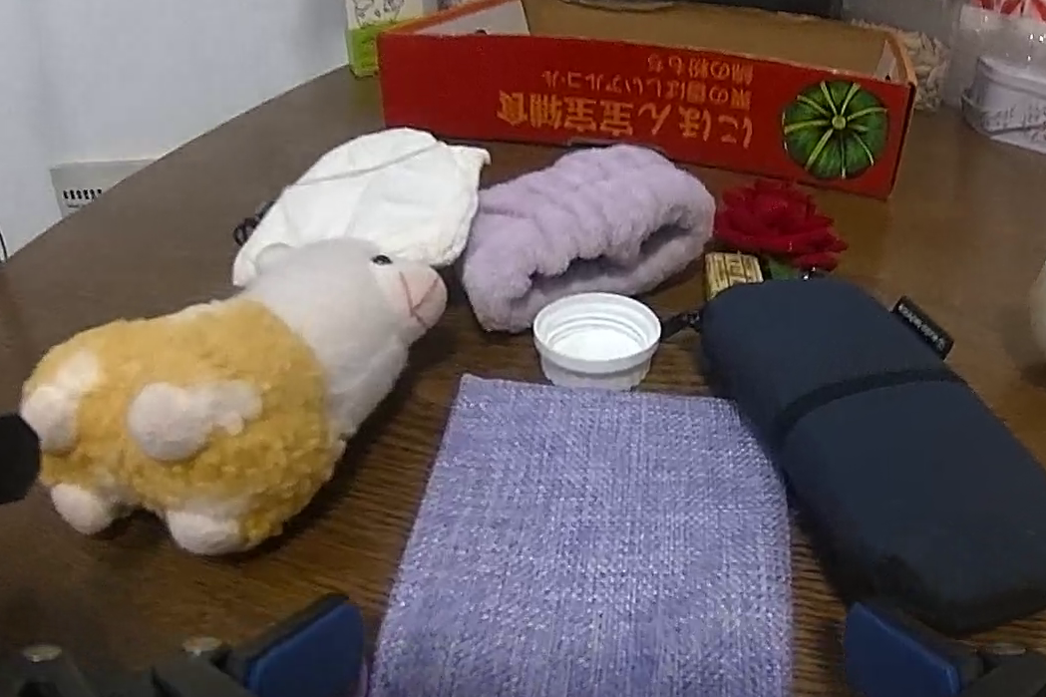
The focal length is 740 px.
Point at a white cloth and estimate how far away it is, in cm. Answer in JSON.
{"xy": [376, 196], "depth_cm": 26.6}
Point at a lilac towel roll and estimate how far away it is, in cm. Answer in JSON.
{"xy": [585, 236], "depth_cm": 24.5}
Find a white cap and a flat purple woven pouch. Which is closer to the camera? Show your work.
White cap: pixel (595, 336), depth: about 23.6 cm
Flat purple woven pouch: pixel (595, 565), depth: about 17.8 cm
Comparison: 17.8 < 23.6
Answer: flat purple woven pouch
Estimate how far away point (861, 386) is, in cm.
19.1
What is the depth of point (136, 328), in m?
0.169
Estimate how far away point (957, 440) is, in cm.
17.7
